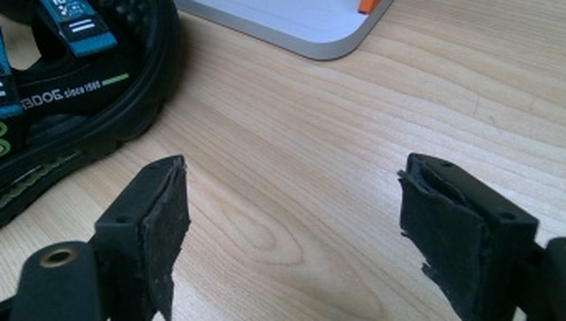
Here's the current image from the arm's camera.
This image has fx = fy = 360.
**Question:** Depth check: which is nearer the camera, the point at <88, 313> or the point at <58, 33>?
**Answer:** The point at <88, 313> is in front.

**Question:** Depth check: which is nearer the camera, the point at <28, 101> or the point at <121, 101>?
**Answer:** The point at <28, 101> is in front.

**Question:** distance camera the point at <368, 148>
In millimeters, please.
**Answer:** The depth is 173 mm.

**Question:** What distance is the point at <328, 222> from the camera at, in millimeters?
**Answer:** Depth: 159 mm.

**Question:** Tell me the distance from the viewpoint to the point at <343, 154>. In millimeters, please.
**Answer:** Roughly 174 mm.

